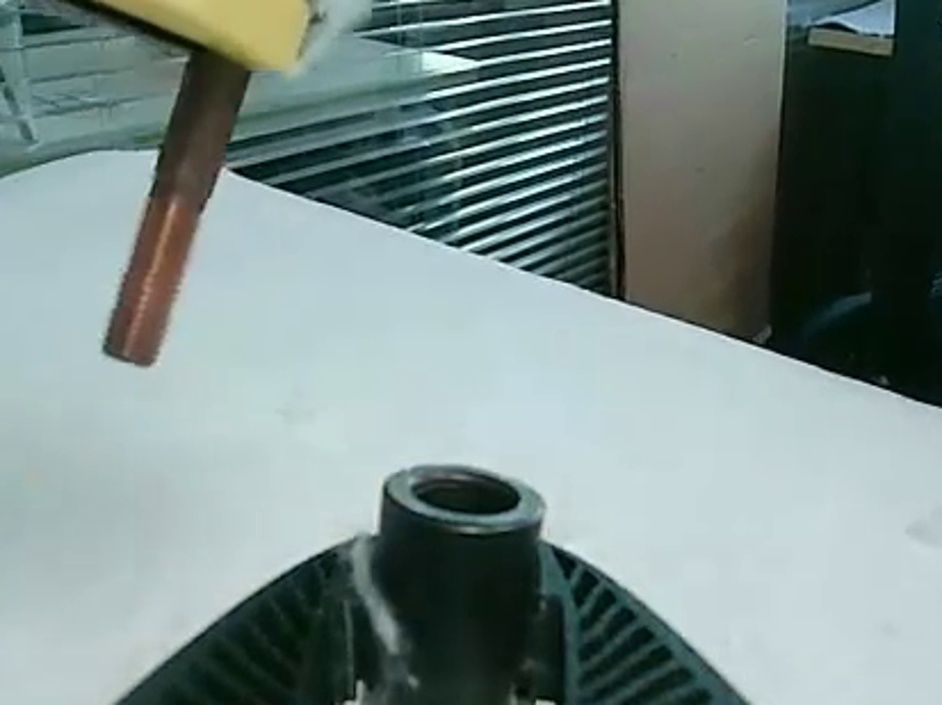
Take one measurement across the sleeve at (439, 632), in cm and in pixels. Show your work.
True size ≈ 2.0 cm
Edges: (368, 631), (534, 635)
Apparent size = √((534 - 368)² + (635 - 631)²) = 166 px
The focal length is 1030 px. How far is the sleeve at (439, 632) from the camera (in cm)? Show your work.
Distance from the camera = focal length · true size / apparent size = 1030 · 2.0 / 166 = 12.4 cm
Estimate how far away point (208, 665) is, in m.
0.11
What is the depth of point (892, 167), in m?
0.67
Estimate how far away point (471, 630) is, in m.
0.12
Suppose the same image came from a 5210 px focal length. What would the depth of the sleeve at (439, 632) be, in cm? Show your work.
Distance from the camera = focal length · true size / apparent size = 5210 · 2.0 / 166 = 62.8 cm
